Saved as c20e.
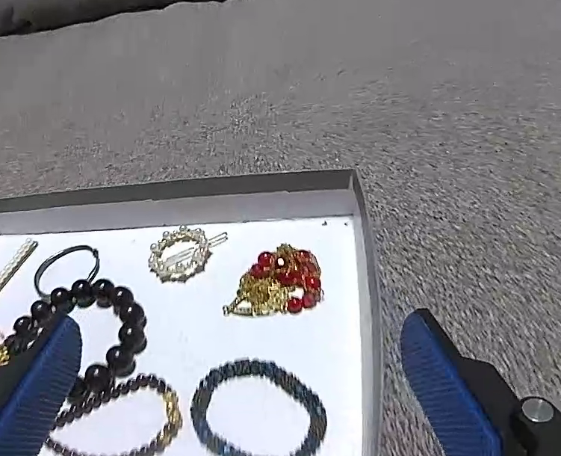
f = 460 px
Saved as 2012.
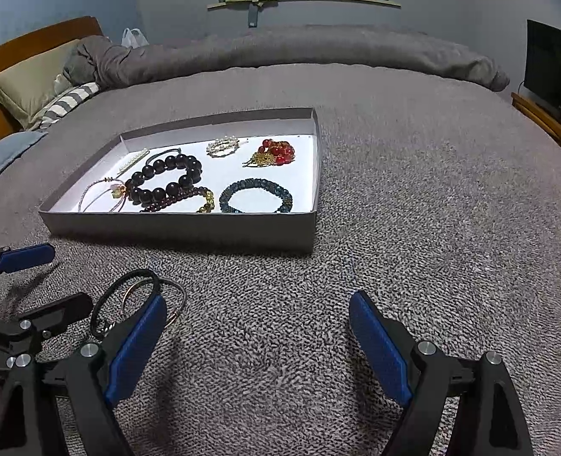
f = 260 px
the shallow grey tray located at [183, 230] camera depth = 17.4 centimetres
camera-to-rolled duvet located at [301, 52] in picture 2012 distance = 65.2 centimetres
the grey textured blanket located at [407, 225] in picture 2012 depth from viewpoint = 18.1 centimetres
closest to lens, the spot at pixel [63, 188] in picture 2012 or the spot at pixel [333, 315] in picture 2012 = The spot at pixel [333, 315] in picture 2012
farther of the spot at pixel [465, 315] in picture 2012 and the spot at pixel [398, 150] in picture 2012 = The spot at pixel [398, 150] in picture 2012
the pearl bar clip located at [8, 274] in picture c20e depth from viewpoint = 28.8 centimetres
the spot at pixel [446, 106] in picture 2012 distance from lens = 39.5 centimetres
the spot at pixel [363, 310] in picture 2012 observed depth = 10.5 centimetres
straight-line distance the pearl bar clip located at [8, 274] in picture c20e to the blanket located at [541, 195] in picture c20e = 37.8 centimetres
